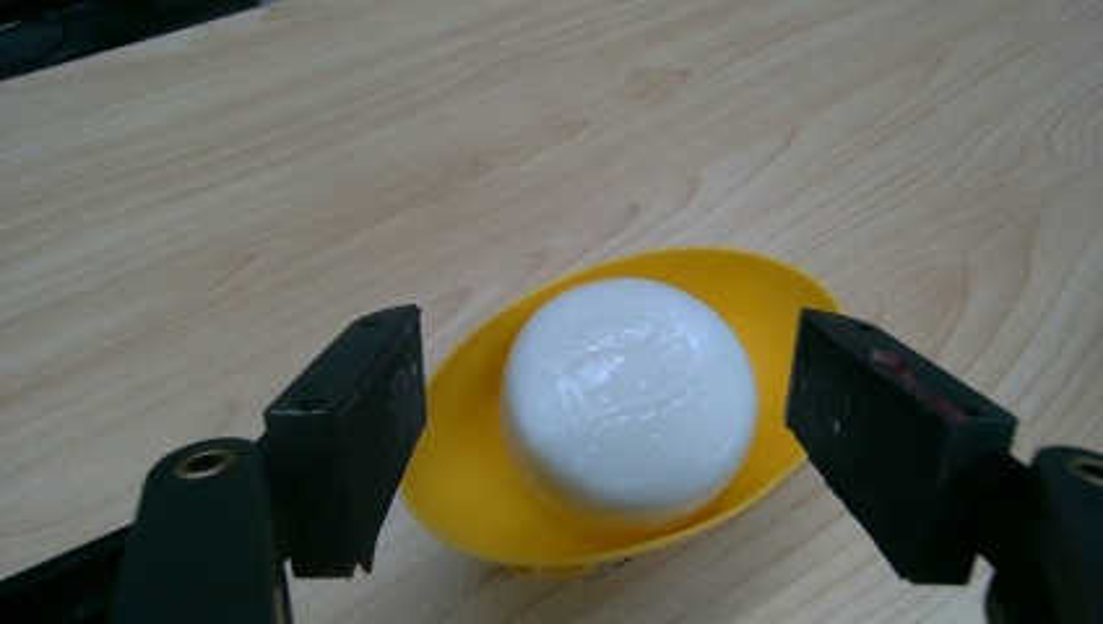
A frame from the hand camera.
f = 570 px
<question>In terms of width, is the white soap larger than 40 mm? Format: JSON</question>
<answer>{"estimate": true}</answer>
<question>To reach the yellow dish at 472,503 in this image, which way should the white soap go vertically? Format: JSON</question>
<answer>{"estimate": "down"}</answer>
